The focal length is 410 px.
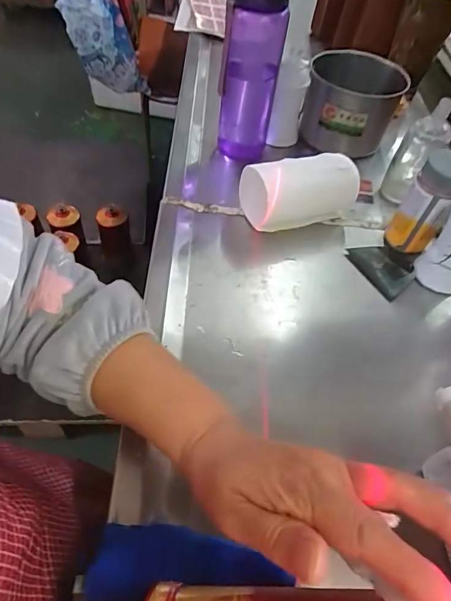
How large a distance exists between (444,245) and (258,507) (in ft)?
1.274

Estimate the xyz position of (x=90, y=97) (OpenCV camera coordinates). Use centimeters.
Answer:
(-64.3, -93.5, 206.7)

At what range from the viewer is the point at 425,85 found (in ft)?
2.836

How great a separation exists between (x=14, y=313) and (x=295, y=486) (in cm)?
21.3

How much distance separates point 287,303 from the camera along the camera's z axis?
45.6 centimetres

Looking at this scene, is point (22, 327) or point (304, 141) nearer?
point (22, 327)

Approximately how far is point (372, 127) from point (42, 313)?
0.552 metres

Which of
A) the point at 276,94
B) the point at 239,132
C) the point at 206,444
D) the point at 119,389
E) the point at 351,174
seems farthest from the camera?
the point at 239,132

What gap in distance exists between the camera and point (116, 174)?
1726 mm

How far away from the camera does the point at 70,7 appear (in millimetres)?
1059

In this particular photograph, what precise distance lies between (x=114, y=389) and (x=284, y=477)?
12.7 cm

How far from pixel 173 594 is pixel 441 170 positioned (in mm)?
478

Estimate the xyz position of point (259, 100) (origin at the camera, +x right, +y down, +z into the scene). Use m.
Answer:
(0.043, -0.265, 0.608)

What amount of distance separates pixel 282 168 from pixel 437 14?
42.8 centimetres

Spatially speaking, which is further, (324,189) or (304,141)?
(304,141)

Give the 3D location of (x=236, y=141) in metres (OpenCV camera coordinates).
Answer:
(0.013, -0.234, 0.668)

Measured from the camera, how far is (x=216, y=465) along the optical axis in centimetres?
21.8

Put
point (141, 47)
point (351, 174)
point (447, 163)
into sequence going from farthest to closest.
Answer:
point (141, 47)
point (351, 174)
point (447, 163)

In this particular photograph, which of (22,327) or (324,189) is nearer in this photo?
(22,327)

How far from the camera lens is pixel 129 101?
1.888 metres

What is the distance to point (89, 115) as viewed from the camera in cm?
205.9

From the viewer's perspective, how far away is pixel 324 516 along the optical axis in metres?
0.177

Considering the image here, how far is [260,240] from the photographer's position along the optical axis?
1.847 feet
